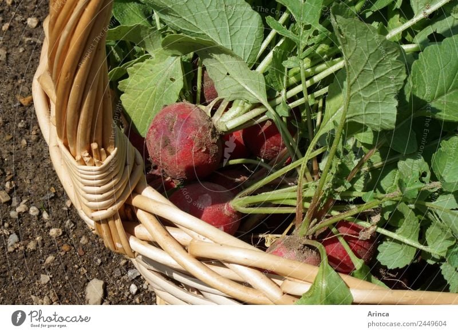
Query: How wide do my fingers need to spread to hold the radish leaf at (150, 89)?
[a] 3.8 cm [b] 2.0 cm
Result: [a] 3.8 cm
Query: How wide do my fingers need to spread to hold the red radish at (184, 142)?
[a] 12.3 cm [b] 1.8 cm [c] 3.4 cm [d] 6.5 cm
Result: [c] 3.4 cm
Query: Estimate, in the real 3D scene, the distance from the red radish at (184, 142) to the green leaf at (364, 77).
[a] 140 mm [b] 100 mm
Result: [b] 100 mm
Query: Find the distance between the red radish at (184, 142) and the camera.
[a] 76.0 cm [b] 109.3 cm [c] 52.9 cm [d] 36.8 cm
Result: [d] 36.8 cm
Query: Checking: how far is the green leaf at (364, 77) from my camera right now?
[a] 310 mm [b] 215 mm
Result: [a] 310 mm
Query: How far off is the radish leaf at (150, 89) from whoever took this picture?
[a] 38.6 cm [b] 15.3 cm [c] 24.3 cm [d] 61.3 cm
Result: [a] 38.6 cm
